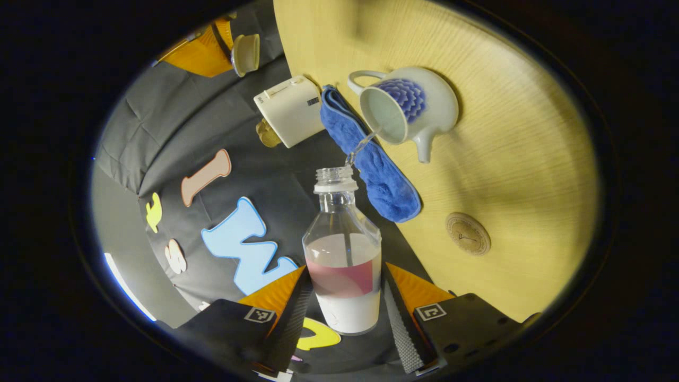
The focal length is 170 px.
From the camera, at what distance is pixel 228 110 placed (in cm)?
54.3

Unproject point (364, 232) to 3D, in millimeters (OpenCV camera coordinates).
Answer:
(16, 28, 108)

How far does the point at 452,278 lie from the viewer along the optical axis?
316 millimetres

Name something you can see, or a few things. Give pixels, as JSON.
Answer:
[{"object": "open white teapot", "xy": [408, 106]}, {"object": "round coaster", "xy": [467, 233]}, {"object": "wooden table", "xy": [504, 133]}, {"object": "white teapot lid", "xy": [246, 53]}, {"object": "clear water bottle", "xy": [342, 249]}, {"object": "blue cloth", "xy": [371, 164]}]

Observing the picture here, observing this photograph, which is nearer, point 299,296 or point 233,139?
point 299,296

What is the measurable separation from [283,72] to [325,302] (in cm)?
89.0

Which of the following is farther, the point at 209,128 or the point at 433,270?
the point at 209,128

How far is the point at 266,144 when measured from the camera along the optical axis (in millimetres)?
484

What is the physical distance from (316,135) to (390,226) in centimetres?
41.9

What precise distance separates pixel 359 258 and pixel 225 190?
0.599m

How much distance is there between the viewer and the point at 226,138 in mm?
535

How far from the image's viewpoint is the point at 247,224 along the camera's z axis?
0.491 meters

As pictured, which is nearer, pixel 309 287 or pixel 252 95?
pixel 309 287

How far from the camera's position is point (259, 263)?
47.6cm

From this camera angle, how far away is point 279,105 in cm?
34.7

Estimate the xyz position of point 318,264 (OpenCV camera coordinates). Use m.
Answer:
(-0.015, 0.053, 0.104)

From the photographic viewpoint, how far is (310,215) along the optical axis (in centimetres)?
50.5

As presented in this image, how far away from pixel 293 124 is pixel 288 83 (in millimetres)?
139
